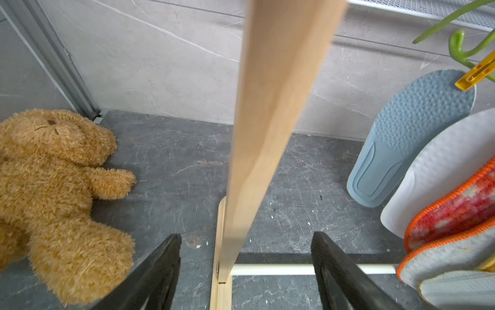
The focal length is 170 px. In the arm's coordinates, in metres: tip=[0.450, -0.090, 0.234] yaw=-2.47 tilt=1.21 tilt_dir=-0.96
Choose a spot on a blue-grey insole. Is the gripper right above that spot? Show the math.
Blue-grey insole: at (418, 129)
Where the gripper would land: (247, 246)
Error right in the image ≈ 0.241 m
Error up in the image ≈ 0.149 m
Image right, in the arm's axes = (cos(yaw), sin(yaw)) = (cos(-2.47), sin(-2.47)) = (-0.783, -0.622)
Image up, in the arm's axes = (-sin(yaw), cos(yaw)) = (0.622, -0.783)
Move = error right · image right + error up · image up = 0.241 · (-0.783, -0.622) + 0.149 · (0.622, -0.783) = (-0.096, -0.267) m
New position = tip + move = (0.450, -0.090) + (-0.096, -0.267) = (0.354, -0.357) m
Distance to move = √((-0.096)² + (-0.267)²) = 0.284 m
Lined up (within 0.02 m)? 0.284 ≥ 0.02, so no
